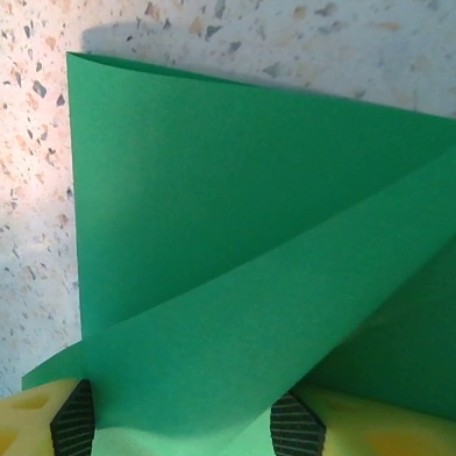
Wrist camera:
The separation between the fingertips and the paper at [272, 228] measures 42 mm.
